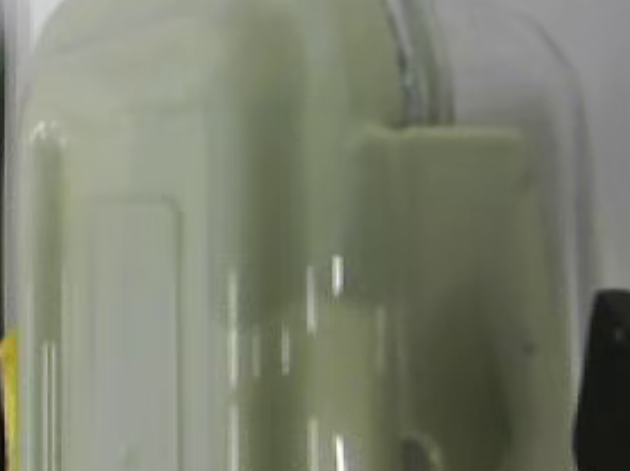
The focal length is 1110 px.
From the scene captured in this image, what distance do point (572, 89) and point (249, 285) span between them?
0.067 metres

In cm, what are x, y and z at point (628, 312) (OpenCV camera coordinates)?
(3.1, 0.7, 11.2)

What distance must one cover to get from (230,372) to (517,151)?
0.143 feet

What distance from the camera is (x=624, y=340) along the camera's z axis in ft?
0.349

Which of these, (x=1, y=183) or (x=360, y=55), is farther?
(x=1, y=183)

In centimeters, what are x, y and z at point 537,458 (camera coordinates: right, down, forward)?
(2.7, 2.6, 13.7)

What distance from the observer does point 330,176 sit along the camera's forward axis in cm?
12.4

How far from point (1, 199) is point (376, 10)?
0.870 feet

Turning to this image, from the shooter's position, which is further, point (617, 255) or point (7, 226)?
point (7, 226)

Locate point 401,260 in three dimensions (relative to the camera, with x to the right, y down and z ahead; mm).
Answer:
(10, 3, 126)

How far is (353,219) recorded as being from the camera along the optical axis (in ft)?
0.404

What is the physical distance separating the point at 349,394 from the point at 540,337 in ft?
0.094

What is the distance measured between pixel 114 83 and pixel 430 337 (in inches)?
2.58

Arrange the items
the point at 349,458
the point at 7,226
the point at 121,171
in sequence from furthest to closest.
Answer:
the point at 7,226, the point at 121,171, the point at 349,458

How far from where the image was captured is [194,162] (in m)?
0.142

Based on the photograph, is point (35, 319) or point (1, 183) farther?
point (1, 183)

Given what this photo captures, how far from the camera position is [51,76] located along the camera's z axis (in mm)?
184

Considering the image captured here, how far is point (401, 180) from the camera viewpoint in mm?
126

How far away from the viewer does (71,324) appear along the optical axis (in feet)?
0.585

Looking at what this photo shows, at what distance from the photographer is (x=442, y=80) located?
132mm

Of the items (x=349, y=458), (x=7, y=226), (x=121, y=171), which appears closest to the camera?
(x=349, y=458)

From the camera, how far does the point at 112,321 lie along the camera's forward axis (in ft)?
0.543

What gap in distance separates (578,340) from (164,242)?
0.064 meters
